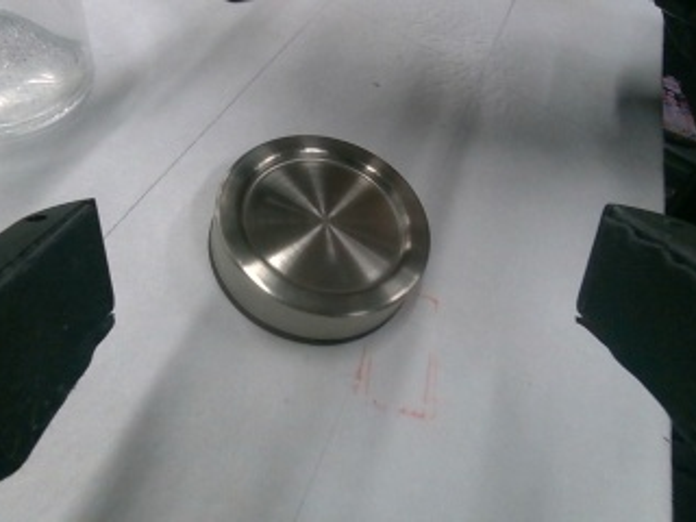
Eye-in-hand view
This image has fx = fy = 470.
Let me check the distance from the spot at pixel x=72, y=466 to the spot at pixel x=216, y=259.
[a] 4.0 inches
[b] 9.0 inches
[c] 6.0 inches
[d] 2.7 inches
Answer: d
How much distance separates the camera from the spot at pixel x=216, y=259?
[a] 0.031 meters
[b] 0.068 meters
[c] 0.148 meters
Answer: c
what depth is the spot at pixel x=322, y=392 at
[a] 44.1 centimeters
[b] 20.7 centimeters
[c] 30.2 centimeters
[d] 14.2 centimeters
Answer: d
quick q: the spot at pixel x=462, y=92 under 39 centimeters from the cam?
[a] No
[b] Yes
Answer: b
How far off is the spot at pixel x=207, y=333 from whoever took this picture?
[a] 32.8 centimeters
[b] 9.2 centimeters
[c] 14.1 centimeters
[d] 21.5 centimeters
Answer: c
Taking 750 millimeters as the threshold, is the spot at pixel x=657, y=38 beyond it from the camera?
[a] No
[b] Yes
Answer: a
